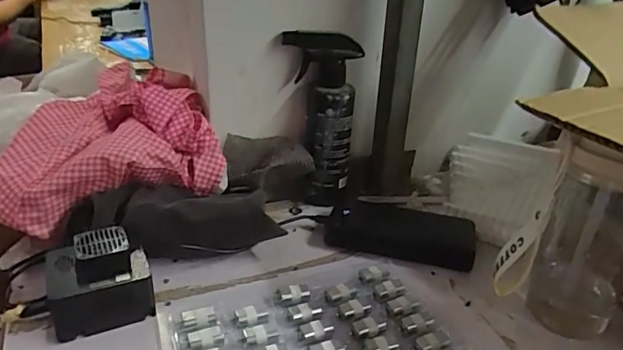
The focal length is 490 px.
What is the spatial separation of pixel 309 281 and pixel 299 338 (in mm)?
69

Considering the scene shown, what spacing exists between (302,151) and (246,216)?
0.418 feet

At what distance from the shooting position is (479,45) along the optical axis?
0.664 metres

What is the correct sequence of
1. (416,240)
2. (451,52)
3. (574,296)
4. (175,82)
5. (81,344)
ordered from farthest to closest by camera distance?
(451,52)
(175,82)
(416,240)
(574,296)
(81,344)

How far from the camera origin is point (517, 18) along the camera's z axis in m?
0.636

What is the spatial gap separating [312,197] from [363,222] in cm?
9.0

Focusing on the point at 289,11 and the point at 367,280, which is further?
the point at 289,11

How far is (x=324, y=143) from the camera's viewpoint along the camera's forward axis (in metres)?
0.562

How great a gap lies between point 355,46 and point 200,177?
0.231 m

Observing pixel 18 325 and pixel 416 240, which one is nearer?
pixel 18 325

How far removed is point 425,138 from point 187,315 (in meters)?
0.401

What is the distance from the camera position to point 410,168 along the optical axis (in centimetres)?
67.2

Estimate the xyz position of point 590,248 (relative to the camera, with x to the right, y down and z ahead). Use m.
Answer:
(0.242, 0.063, 0.423)

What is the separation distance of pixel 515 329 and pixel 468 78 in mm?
361

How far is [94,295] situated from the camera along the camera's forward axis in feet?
1.264

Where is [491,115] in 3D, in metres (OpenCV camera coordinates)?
(0.276, -0.090, 0.746)

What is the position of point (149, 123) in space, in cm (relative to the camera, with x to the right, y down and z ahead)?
(-17.8, -5.6, 53.5)

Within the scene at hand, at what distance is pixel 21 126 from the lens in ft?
1.848

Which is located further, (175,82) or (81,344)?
(175,82)

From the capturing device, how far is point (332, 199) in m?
0.603

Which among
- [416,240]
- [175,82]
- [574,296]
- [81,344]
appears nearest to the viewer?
[81,344]

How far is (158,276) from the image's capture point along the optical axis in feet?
1.526

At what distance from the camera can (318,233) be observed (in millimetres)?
542
